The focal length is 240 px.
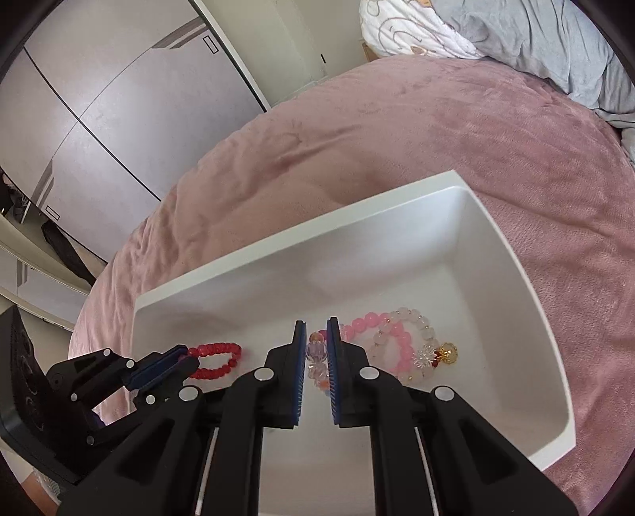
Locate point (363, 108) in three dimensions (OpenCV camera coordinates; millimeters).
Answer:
(80, -268, 355)

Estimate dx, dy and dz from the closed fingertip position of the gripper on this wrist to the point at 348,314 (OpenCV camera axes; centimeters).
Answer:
(2.7, 0.9, 8.7)

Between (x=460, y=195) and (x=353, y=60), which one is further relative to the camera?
(x=353, y=60)

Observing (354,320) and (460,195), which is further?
(354,320)

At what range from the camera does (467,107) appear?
0.964 ft

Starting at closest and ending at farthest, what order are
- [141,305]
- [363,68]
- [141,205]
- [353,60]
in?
[141,305] < [363,68] < [141,205] < [353,60]

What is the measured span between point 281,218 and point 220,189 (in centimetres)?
13.8

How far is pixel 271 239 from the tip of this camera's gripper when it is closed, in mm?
67

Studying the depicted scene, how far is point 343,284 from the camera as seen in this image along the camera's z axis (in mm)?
200

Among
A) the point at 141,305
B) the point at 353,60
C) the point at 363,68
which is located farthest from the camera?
the point at 353,60

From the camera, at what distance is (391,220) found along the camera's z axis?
0.15 meters

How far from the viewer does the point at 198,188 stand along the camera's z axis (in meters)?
0.36

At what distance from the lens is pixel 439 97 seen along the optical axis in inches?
12.77

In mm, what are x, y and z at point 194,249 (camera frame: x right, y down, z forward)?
(-176, -21, 318)

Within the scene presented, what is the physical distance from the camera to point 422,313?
0.19 metres

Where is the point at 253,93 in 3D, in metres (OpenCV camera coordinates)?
(-0.405, -1.082, 1.232)

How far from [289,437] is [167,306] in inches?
6.26

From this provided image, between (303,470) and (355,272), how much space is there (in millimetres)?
185

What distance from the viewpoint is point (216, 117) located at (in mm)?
1209

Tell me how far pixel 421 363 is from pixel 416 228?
107 mm

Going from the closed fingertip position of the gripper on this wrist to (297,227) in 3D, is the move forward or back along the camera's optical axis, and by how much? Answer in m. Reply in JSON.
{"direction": "forward", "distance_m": 0.025}

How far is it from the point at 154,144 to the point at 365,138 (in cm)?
139.8

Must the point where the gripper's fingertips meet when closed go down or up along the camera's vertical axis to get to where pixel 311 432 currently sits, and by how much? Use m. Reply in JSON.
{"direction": "down", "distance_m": 0.110}

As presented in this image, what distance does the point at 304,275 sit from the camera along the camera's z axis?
17.9 centimetres

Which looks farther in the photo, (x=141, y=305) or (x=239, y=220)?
(x=239, y=220)

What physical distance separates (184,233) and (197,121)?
126.2cm

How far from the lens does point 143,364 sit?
0.443ft
